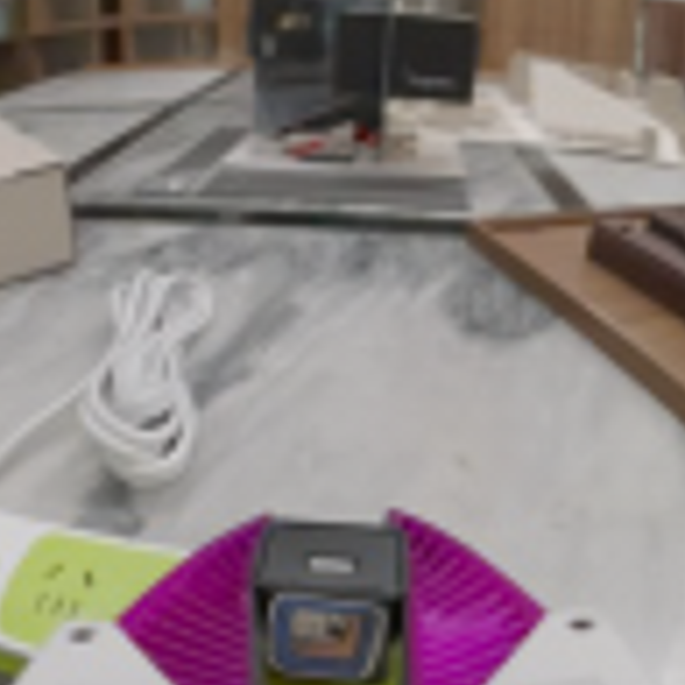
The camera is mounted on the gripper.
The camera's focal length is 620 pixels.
Question: Along the viewing direction, how far away is point x=165, y=74? Tell me briefly.
Answer: About 1478 millimetres.

Question: How far is point x=293, y=335 from me, looking through this camera? Tell me briefly.
Answer: About 396 millimetres.

Question: What is the distance between the camera and point x=554, y=314? Answer in a sentence.
Answer: It's 428 millimetres away.

Question: Distance from camera: which is greater, point x=137, y=151 or point x=561, y=31? Answer in a sentence.
Answer: Point x=561, y=31 is further away.

Question: Which of point x=165, y=328 or point x=561, y=81 is the shorter distance from the camera? Answer in a sentence.
Answer: Point x=165, y=328 sits closer.

Question: Give me the direct distance from point x=165, y=328 to point x=561, y=81. Tell me briefly.
Answer: About 966 millimetres apart.

Question: If you stretched a string from point x=165, y=74 straight to point x=137, y=151, how long would it be? Tell me briefly.
Answer: Close to 847 millimetres.

Question: Could you work out the distance between point x=554, y=314 and point x=293, y=335? Tell me briefly.
Answer: Somewhere around 187 millimetres.

